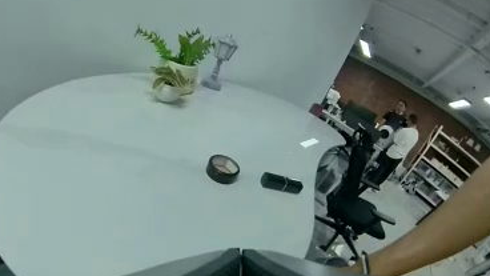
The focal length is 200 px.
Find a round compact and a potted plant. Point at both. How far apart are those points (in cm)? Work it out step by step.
Round compact: at (221, 168), depth: about 29.1 cm
Potted plant: at (168, 86), depth: about 41.1 cm
Offset in the image plane: about 21.0 cm
Depth offset = 41.1 - 29.1 = 12.0 cm
Distance = sqrt(offset in the image plane^2 + depth offset^2) = sqrt(21.0^2 + 12.0^2) = 24.2 cm
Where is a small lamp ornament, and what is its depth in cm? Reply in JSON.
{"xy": [224, 50], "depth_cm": 63.2}
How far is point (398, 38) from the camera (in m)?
3.027
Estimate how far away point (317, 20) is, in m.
1.101
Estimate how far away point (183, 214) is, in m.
0.219
